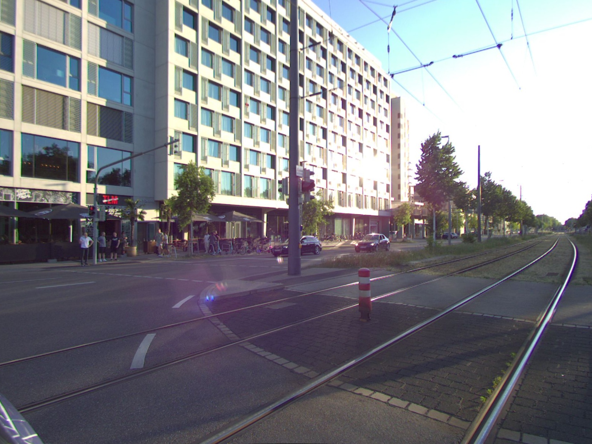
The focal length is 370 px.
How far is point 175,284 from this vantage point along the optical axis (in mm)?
10621

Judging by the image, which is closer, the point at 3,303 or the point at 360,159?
the point at 3,303

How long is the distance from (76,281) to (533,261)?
19.8 m

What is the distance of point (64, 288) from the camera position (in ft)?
33.9

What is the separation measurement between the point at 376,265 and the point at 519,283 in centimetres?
525

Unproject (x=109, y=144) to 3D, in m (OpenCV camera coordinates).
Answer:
(-15.07, -6.09, 29.73)

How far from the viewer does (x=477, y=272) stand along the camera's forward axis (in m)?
13.3

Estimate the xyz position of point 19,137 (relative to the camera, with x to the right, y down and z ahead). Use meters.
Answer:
(-18.72, -5.56, 24.78)

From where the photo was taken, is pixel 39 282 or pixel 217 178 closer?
pixel 39 282

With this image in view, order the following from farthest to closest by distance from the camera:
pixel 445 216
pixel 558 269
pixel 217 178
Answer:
pixel 217 178, pixel 445 216, pixel 558 269

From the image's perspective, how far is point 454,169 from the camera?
78.7 feet

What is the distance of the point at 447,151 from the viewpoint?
2450 cm

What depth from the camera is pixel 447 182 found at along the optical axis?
23.9 metres

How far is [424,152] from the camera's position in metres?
25.1

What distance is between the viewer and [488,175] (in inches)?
1623

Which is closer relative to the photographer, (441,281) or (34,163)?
(441,281)

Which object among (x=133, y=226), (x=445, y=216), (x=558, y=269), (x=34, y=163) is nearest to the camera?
(x=558, y=269)

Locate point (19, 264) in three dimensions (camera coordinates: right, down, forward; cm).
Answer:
(-1499, 226, 1986)

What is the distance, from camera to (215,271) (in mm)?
15440

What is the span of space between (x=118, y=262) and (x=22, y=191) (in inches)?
369

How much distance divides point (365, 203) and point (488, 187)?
976 inches

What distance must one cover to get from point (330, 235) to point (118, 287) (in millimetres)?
46139

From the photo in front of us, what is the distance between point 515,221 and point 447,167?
41.5m
